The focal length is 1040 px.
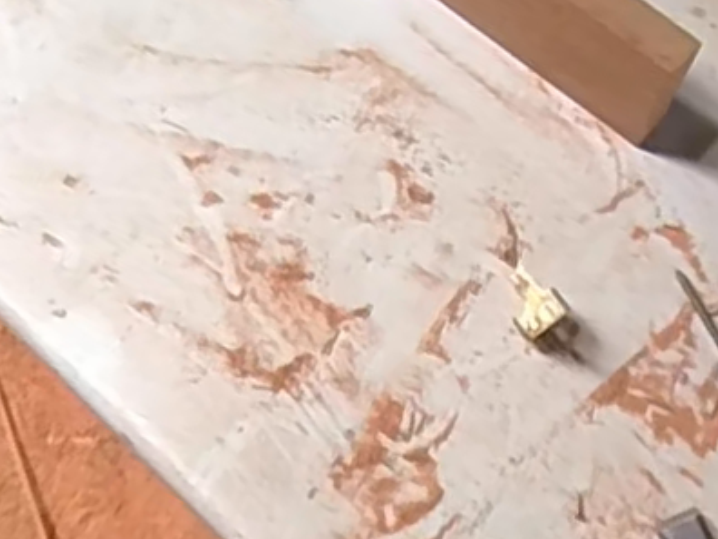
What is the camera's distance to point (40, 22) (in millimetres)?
692

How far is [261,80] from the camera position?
677mm

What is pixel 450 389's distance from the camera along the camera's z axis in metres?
0.609

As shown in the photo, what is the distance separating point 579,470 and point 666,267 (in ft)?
0.454

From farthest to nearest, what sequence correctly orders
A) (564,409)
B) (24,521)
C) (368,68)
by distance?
(24,521)
(368,68)
(564,409)

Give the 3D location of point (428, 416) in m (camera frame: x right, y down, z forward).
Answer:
(0.041, 0.085, 0.605)

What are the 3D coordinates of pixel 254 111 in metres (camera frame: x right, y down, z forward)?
(-0.067, -0.103, 0.670)

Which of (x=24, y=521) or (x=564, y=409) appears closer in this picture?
(x=564, y=409)

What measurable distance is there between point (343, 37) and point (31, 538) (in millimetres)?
880

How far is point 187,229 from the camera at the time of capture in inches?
25.36

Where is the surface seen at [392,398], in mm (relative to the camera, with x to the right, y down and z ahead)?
(20, 75, 608)

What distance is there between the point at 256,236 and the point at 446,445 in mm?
173

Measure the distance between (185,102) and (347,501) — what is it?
0.276 metres

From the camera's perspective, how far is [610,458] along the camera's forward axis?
1.947ft

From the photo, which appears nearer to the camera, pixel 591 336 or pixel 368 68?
pixel 591 336

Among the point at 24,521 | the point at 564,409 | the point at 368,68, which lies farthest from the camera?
the point at 24,521

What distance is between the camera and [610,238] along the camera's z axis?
2.109 feet

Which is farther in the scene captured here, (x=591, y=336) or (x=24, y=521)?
(x=24, y=521)

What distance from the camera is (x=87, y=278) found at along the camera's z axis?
0.631 meters

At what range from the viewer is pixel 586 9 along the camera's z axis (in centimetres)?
59.4

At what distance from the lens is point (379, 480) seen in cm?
59.0

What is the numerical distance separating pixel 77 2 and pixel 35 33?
1.37 inches

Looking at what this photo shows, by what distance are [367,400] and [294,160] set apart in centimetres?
16.0
